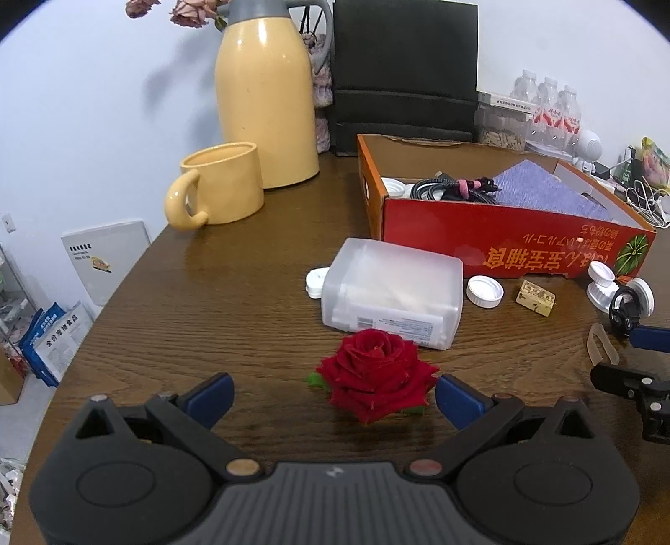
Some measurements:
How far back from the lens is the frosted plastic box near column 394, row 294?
176 millimeters.

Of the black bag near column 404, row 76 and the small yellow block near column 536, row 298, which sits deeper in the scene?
The black bag.

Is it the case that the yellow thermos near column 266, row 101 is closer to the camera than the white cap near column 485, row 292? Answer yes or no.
No.

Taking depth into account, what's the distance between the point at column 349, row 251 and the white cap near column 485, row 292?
109 millimeters.

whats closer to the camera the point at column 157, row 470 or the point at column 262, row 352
The point at column 157, row 470.

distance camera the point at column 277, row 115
341 millimeters.

